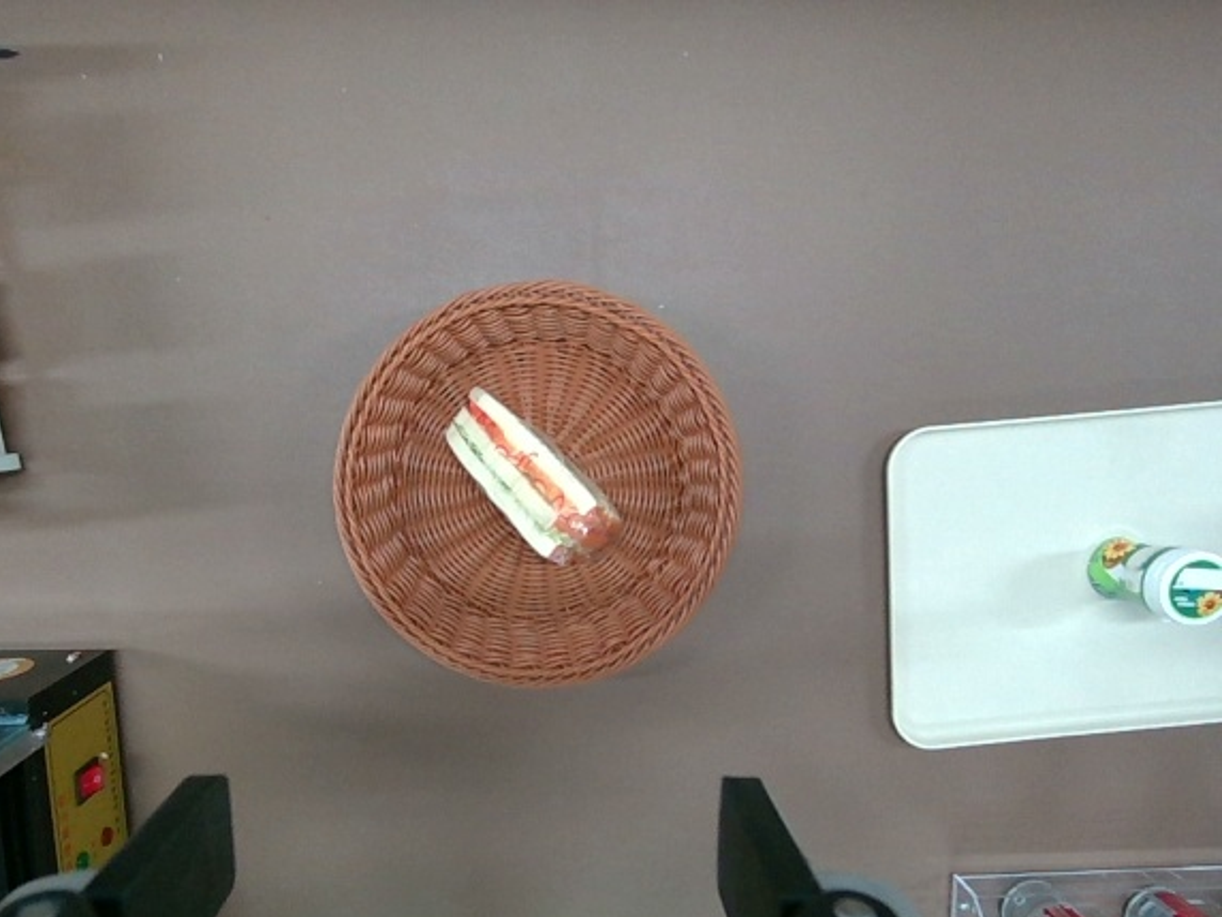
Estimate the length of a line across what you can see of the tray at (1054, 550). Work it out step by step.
Physical size ≈ 25.3 cm
Edges: (1043, 418), (1071, 736)
Apparent size = √((1071 − 1043)² + (736 − 418)²) = 319 px
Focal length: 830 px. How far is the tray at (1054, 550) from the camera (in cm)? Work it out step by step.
Depth = focal length × physical size ÷ apparent size = 830 × 25.3 ÷ 319 = 65.8 cm
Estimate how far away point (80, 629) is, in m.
0.631
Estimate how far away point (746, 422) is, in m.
0.621
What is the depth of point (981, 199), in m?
0.596
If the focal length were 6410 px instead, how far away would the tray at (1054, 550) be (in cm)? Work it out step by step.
Depth = focal length × physical size ÷ apparent size = 6410 × 25.3 ÷ 319 = 508.4 cm
